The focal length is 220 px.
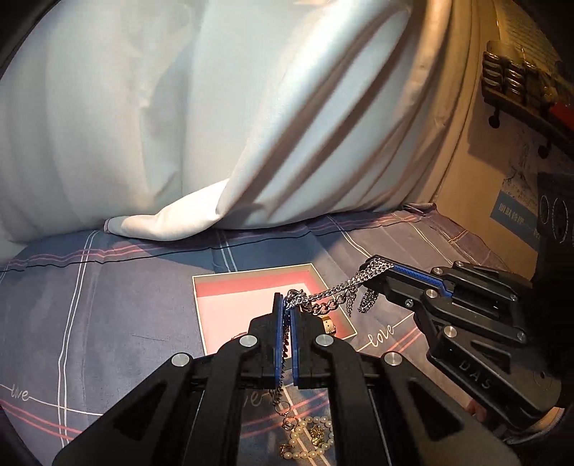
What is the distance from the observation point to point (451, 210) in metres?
0.939

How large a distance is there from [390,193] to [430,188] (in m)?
0.382

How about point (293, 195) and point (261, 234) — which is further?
point (261, 234)

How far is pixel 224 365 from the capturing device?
0.065 metres

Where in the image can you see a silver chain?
(334, 291)

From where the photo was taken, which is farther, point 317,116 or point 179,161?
point 179,161

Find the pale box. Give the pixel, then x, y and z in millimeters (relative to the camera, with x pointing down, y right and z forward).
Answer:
(248, 275), at (53, -60, 338)

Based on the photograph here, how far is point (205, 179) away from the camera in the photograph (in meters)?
0.353

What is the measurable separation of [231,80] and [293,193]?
9.16 inches

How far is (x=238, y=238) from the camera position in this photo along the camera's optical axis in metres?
0.463

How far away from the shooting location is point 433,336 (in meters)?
0.075

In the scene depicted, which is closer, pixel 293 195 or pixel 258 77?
pixel 258 77

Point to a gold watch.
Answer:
(328,324)

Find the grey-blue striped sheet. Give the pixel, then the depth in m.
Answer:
[108,305], 0.257 m

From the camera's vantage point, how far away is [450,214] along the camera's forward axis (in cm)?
94.8

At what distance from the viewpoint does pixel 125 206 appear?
359 millimetres

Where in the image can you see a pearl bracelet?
(309, 443)

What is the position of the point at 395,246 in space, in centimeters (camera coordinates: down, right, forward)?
(1.4, 30.4, 56.3)

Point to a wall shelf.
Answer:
[520, 86]

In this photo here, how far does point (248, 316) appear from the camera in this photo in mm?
321

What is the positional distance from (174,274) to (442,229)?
0.932 m

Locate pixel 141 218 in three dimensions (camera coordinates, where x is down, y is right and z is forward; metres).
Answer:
(-0.043, -0.275, 0.350)

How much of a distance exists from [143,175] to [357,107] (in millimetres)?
417
